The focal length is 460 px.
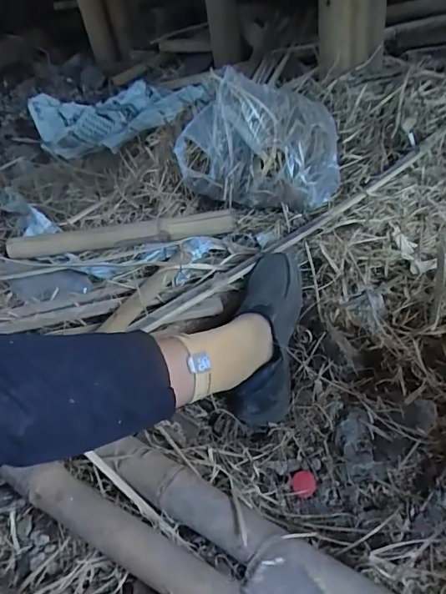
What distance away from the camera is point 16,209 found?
1027 mm

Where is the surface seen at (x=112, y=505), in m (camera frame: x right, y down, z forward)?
(-0.125, 0.236, 0.527)

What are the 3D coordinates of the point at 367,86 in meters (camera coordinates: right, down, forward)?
(0.320, -0.466, 1.028)

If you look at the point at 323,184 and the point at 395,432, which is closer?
the point at 395,432

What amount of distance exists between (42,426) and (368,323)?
19.37 inches

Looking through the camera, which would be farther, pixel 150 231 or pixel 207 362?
pixel 150 231

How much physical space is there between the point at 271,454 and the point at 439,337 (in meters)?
0.302

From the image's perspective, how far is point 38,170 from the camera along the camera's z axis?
4.009 ft

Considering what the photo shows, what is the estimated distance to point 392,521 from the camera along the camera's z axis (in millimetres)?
521

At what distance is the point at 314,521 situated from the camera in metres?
0.557

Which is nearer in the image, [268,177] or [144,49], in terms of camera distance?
[268,177]

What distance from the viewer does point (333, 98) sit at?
108.4 centimetres

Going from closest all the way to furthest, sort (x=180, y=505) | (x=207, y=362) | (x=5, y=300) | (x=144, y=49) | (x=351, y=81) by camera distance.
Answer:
(x=180, y=505) → (x=207, y=362) → (x=5, y=300) → (x=351, y=81) → (x=144, y=49)

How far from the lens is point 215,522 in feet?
1.600

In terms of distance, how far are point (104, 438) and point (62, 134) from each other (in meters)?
1.079

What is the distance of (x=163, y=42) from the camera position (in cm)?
148.2

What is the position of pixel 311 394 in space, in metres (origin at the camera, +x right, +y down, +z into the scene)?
(0.121, 0.132, 0.632)

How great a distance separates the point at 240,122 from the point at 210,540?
65.7 centimetres

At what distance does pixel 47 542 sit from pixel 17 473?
87 mm

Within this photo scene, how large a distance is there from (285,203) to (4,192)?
656mm

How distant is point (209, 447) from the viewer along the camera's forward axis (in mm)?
597

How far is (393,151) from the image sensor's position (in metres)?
0.935

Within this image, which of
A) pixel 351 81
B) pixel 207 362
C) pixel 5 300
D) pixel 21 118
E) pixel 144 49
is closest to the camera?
pixel 207 362
